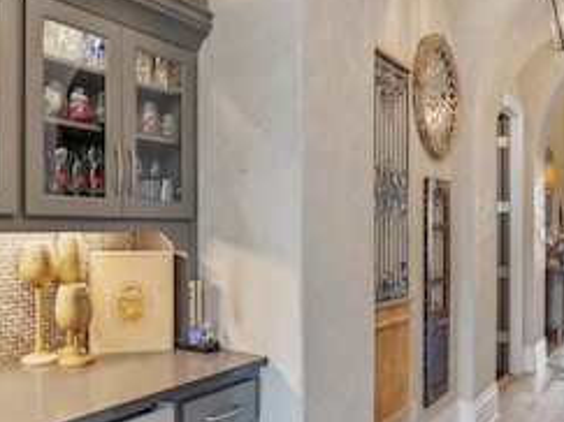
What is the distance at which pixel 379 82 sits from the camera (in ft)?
9.55

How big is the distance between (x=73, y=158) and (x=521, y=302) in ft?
15.4

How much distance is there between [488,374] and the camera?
13.4 feet

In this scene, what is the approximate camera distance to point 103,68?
1786mm

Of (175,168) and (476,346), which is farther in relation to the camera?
(476,346)

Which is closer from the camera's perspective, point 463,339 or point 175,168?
point 175,168

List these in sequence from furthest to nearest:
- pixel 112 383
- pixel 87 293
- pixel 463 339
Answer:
pixel 463 339, pixel 87 293, pixel 112 383

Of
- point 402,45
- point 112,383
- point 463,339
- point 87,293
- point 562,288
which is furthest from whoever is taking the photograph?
point 562,288

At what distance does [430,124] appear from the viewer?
3434 mm

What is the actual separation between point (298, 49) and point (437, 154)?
179cm

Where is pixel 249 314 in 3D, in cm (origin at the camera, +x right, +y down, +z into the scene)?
(-12, 37, 203)

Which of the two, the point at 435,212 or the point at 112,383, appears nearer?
the point at 112,383

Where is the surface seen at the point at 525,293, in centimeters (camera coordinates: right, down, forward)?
(222, 78, 545)

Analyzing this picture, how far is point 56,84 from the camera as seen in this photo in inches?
66.2

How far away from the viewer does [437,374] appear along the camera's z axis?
11.3ft

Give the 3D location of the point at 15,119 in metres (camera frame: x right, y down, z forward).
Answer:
(-0.71, -0.24, 1.53)

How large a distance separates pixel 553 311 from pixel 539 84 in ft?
8.92

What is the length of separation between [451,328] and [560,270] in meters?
3.89

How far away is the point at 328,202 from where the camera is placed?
82.5 inches

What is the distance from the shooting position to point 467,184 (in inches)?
153

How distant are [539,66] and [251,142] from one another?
460 centimetres

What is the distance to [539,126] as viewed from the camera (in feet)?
19.4

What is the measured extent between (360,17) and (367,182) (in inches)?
24.6
